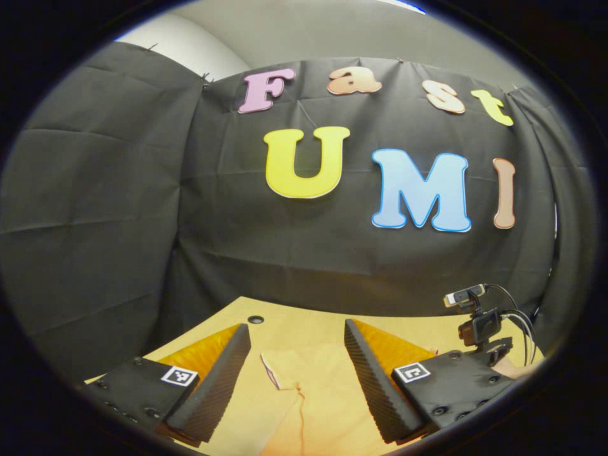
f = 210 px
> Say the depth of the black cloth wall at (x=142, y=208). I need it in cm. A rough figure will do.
76 centimetres
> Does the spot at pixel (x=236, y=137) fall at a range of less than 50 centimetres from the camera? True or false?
false
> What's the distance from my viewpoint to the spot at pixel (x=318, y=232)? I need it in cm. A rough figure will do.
76 centimetres
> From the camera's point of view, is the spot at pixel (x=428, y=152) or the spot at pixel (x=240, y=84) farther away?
the spot at pixel (x=240, y=84)
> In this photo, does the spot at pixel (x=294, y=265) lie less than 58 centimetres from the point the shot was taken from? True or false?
false
